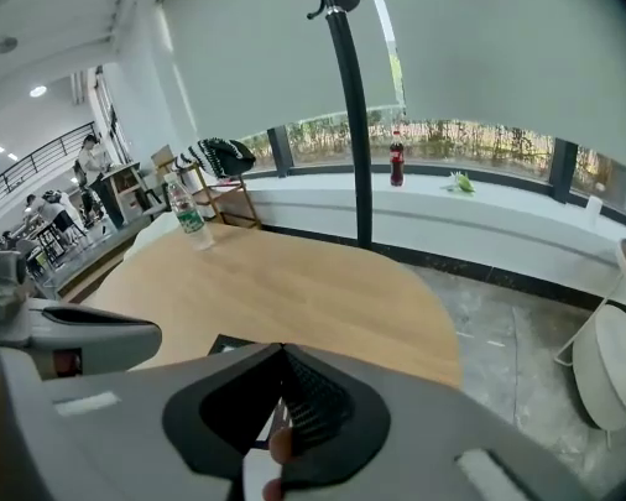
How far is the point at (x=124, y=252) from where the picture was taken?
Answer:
147.4 centimeters
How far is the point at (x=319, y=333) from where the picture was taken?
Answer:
23.0 centimeters
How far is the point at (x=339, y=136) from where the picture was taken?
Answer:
103.9 centimeters
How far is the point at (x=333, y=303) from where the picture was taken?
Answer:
26.7 centimeters
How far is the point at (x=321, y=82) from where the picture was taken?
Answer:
74.9 centimeters
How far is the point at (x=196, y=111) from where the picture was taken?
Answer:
121.1 centimeters
